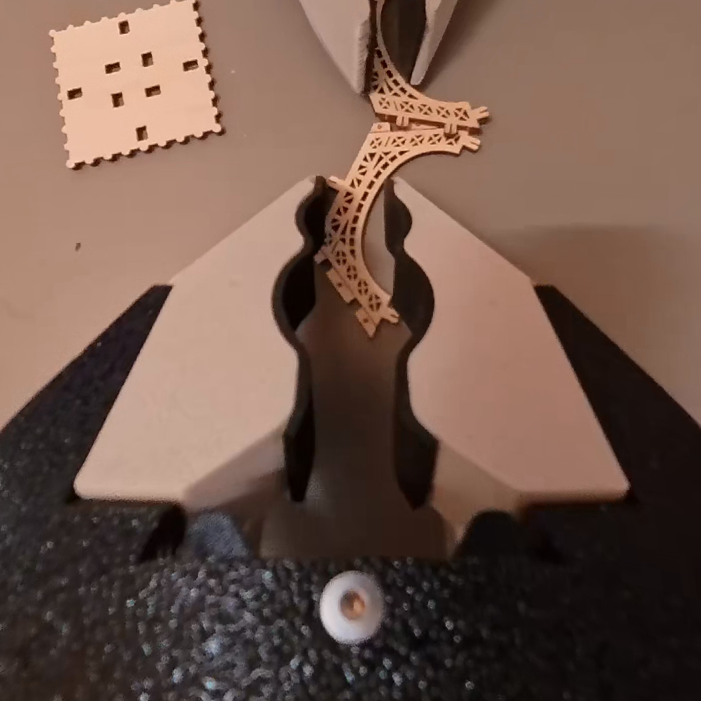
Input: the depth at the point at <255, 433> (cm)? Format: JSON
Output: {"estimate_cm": 7.4}
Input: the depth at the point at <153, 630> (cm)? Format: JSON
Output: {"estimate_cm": 5.5}
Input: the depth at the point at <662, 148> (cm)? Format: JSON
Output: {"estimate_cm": 14.3}
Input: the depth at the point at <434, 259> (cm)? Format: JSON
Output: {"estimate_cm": 10.1}
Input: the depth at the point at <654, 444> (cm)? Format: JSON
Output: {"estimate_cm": 7.3}
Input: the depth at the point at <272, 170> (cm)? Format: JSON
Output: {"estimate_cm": 15.0}
